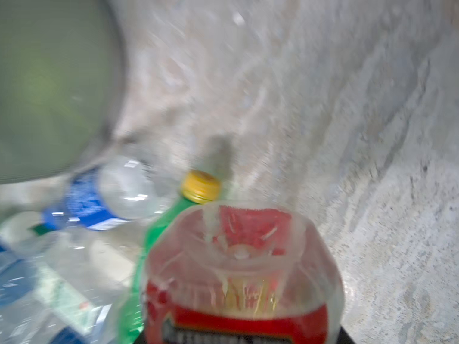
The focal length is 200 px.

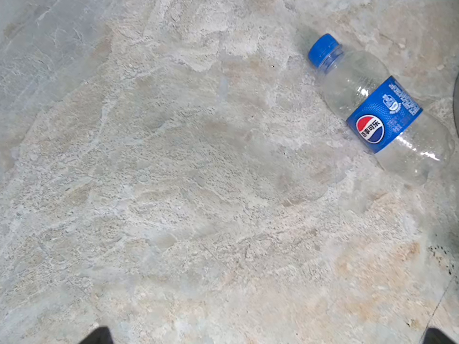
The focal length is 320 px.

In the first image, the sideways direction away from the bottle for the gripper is right.
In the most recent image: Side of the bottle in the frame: right.
